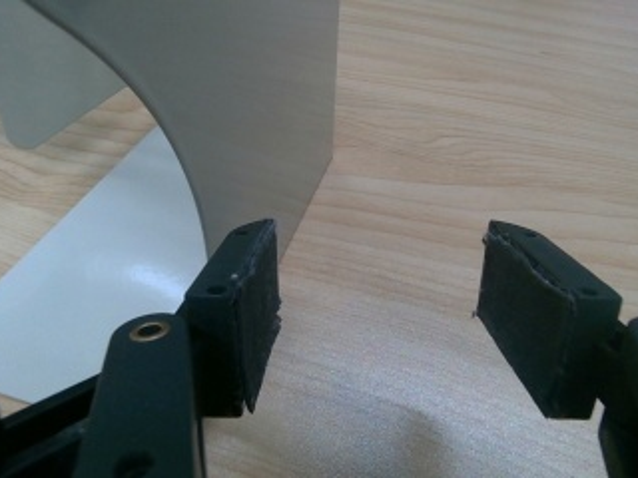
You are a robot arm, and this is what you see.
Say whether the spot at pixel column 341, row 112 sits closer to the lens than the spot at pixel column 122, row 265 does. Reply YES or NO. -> NO
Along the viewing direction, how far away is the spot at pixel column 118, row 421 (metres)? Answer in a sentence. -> From the lens, the spot at pixel column 118, row 421 is about 0.052 meters away.
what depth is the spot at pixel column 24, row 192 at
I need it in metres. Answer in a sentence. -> The spot at pixel column 24, row 192 appears at a camera distance of 0.184 meters.
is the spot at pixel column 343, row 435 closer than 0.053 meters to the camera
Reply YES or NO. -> NO
